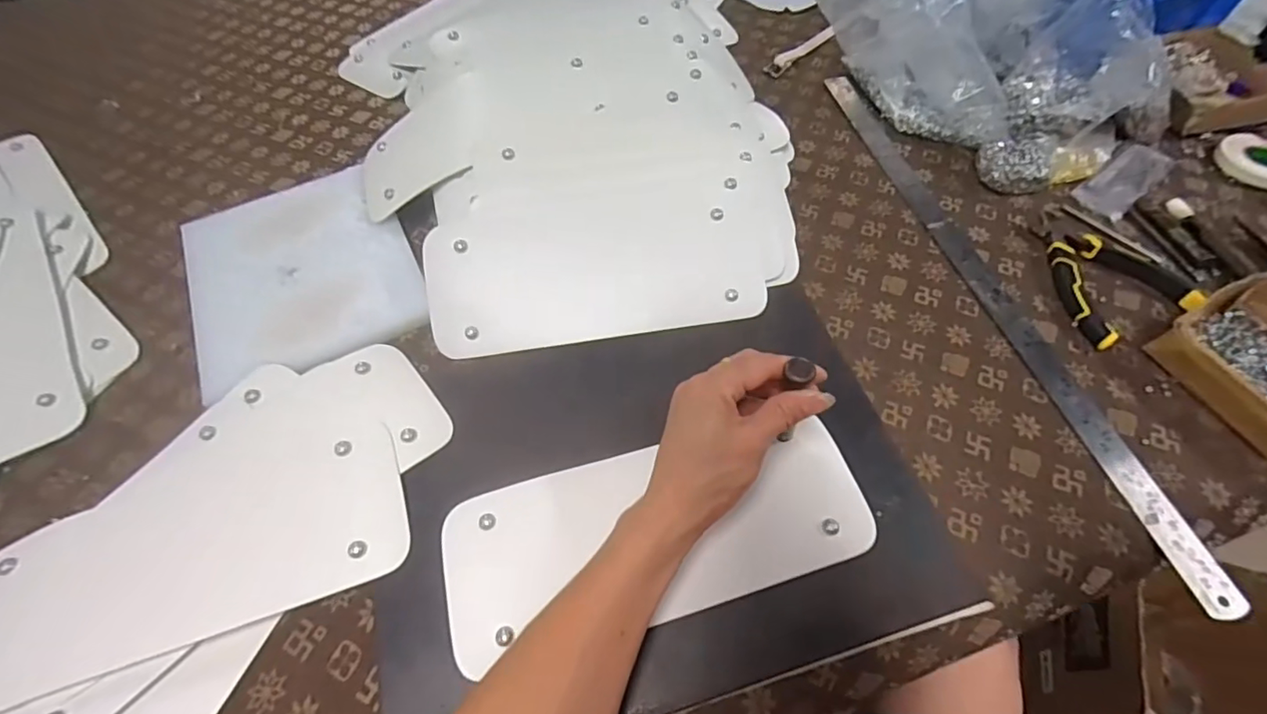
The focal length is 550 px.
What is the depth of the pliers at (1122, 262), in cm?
51.3
